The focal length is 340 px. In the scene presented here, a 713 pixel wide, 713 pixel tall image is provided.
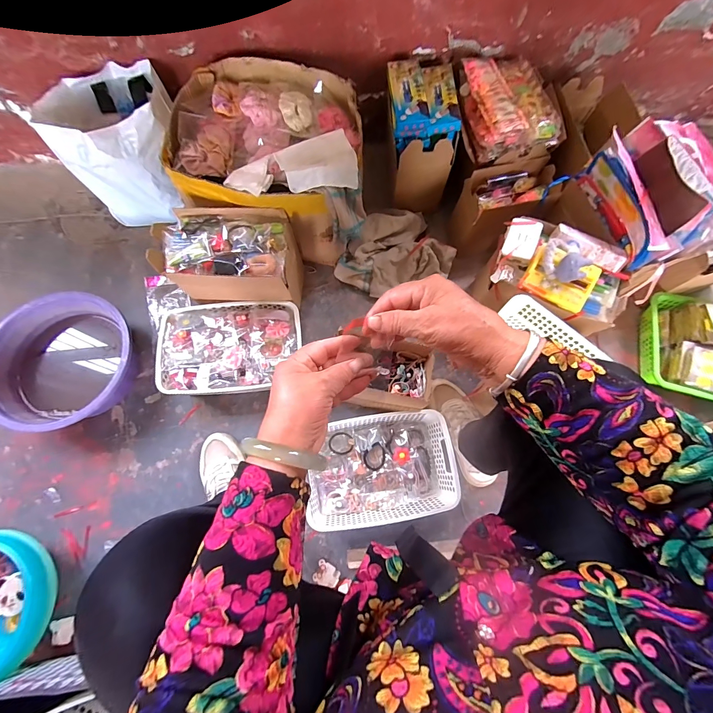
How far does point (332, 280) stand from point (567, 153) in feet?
2.070

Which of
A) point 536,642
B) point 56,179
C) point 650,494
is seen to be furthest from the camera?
point 56,179

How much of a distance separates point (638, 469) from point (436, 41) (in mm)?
968

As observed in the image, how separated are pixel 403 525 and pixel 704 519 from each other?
55.7cm

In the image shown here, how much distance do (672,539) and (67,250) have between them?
1.260 m

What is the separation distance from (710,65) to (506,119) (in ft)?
2.450

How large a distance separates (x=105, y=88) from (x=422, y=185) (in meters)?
0.761

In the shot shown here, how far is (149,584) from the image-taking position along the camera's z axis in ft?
0.980

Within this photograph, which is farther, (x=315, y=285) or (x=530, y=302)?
(x=315, y=285)

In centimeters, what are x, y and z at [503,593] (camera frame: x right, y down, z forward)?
(10.6, 17.1, 24.4)

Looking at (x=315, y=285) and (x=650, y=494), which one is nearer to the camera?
(x=650, y=494)

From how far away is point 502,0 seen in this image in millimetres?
734

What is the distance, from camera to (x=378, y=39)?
30.09 inches

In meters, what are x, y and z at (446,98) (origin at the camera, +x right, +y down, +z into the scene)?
(0.200, -0.571, 0.749)

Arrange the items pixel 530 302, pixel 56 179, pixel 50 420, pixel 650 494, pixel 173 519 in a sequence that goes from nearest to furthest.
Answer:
1. pixel 650 494
2. pixel 173 519
3. pixel 530 302
4. pixel 50 420
5. pixel 56 179

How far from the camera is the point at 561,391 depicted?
26.2 centimetres

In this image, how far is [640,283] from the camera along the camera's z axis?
2.342 ft

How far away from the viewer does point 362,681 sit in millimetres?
217

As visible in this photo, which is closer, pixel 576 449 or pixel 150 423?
pixel 576 449

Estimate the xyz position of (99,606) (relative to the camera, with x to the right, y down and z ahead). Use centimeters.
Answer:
(-20.8, 20.2, 27.4)

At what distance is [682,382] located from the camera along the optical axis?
30.13 inches

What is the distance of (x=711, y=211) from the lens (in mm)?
581

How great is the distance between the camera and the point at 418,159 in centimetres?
78.1
